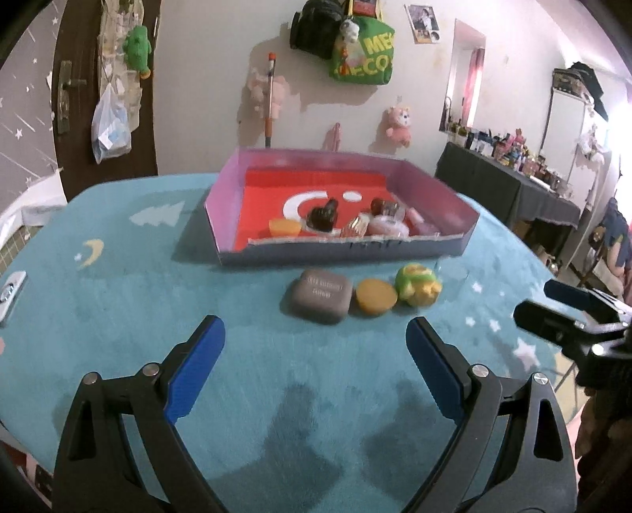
The orange disc at 376,296 or the spot at pixel 194,181: which one is nearer the camera?
The orange disc at 376,296
Need depth of the grey case at 319,296 from the camera. Report lengths in meters.
Roughly 0.19 m
I'd like to know which is nearer the camera: the spot at pixel 361,208 or the spot at pixel 426,127.
The spot at pixel 361,208
Is it the case that the spot at pixel 471,150 is closer to the camera than the spot at pixel 378,399?
No
I want to know how far the spot at pixel 167,167 is from the camera. Report lengths in meters.
Roughly 1.20 m
how far away is the spot at pixel 222,141 from the camera in this shot
Report lengths in meters.
Roughly 1.19 m
need distance the spot at pixel 222,141 to the grey case at 319,296
Report lengths in meters.
Roughly 1.29 m
